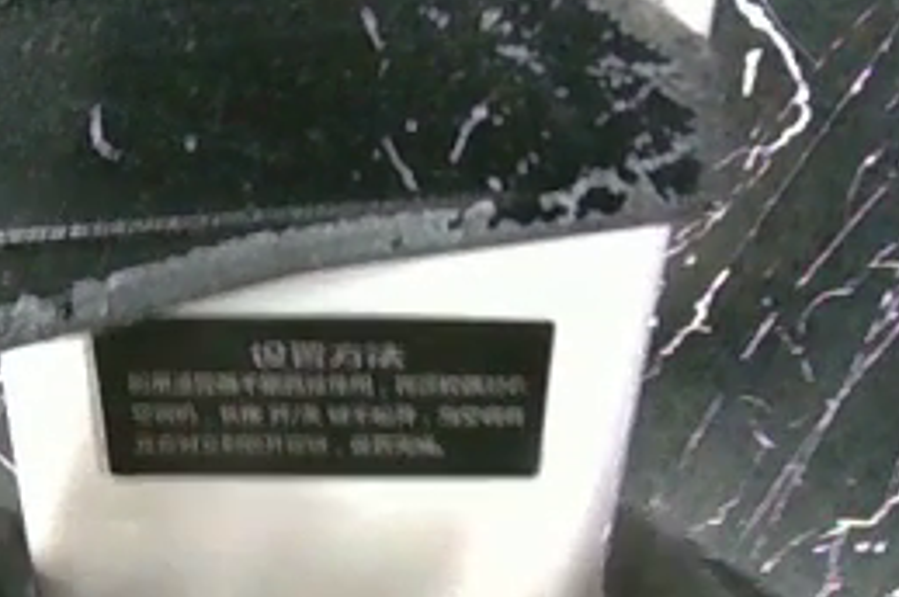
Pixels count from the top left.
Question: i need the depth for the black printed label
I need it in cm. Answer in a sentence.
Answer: I'd say 11.0 cm.

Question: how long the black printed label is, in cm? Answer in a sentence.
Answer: I'd say 3.6 cm.

